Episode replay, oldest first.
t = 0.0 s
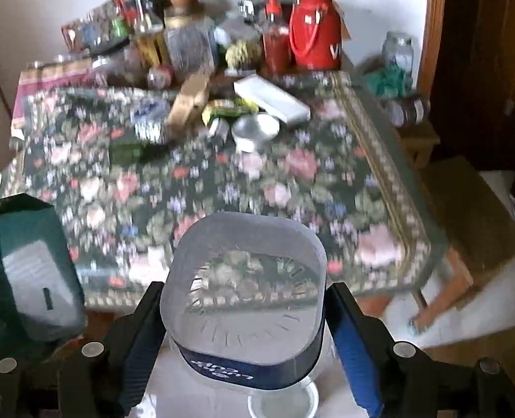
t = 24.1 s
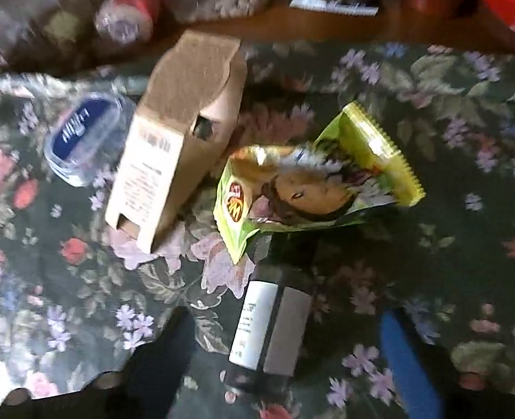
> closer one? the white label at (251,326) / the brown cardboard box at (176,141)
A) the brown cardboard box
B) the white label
B) the white label
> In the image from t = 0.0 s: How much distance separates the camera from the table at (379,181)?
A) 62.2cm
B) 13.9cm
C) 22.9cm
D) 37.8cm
D) 37.8cm
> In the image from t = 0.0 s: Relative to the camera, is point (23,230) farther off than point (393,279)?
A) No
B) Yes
A) No
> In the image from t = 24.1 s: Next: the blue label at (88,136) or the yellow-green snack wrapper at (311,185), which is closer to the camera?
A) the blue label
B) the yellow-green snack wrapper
B) the yellow-green snack wrapper
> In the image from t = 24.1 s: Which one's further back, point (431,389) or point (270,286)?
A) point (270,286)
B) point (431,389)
A) point (270,286)
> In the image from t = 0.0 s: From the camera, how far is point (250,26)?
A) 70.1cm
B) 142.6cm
A) 70.1cm
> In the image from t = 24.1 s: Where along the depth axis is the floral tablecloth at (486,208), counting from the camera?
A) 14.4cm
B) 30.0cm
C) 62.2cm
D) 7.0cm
A) 14.4cm
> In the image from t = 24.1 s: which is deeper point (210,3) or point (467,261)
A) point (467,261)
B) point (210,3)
B) point (210,3)
